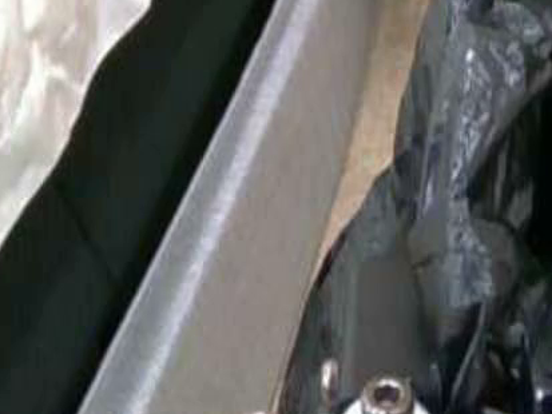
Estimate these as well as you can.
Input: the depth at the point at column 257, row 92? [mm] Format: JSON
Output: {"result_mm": 676}
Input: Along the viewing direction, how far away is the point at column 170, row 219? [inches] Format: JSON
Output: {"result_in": 23.4}
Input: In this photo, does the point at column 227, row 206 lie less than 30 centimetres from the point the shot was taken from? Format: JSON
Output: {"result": false}
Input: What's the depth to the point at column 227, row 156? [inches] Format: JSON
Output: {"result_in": 24.6}
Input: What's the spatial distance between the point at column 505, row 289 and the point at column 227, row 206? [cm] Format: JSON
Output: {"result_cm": 49.4}
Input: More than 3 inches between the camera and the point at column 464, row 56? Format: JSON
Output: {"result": true}
